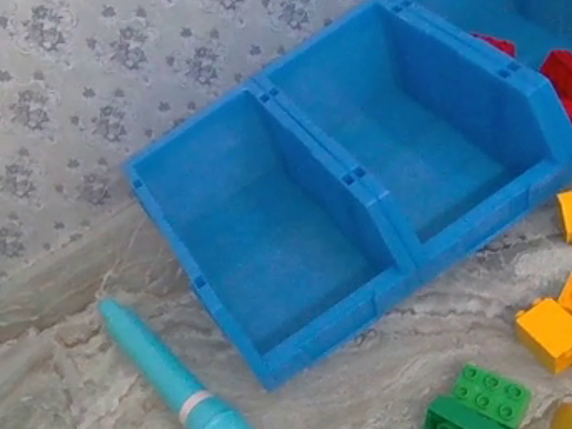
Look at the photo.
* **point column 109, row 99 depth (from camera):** 66.0 centimeters
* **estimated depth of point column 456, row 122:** 65.6 centimeters
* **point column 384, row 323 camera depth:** 57.1 centimeters
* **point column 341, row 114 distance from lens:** 70.5 centimeters
